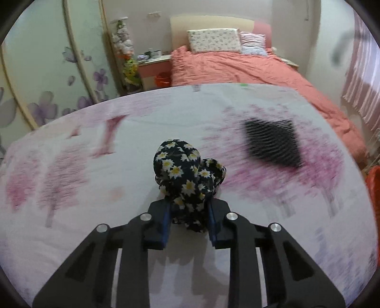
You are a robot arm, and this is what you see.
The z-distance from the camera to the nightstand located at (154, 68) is 151.5 cm.
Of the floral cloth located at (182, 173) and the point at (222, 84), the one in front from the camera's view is the floral cloth located at (182, 173).
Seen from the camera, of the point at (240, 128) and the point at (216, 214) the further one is the point at (240, 128).
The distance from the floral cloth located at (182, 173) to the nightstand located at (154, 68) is 181.8 cm.
